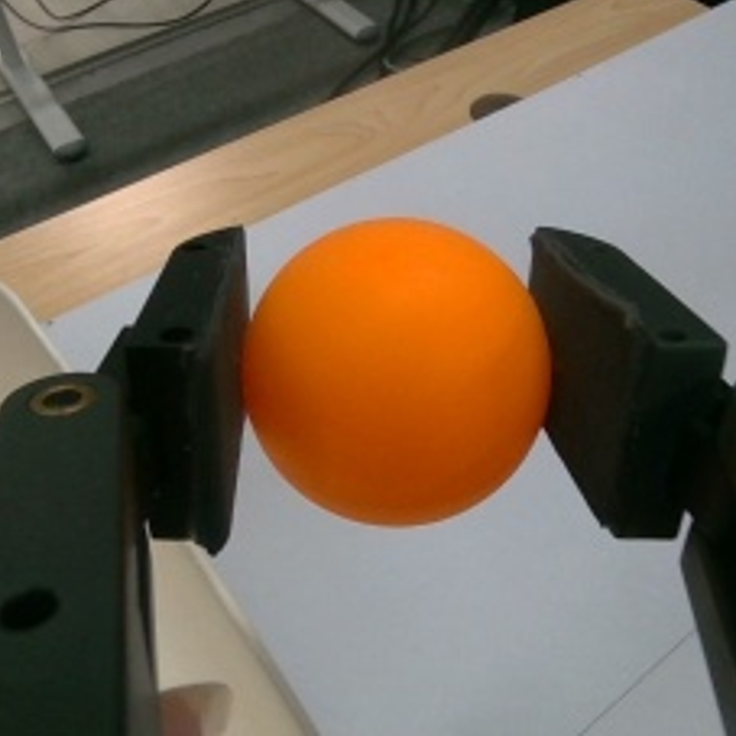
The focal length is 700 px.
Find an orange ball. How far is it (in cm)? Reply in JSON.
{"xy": [393, 342], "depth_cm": 9.6}
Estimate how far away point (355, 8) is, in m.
1.903
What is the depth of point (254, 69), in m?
1.730
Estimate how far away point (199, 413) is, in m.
0.084
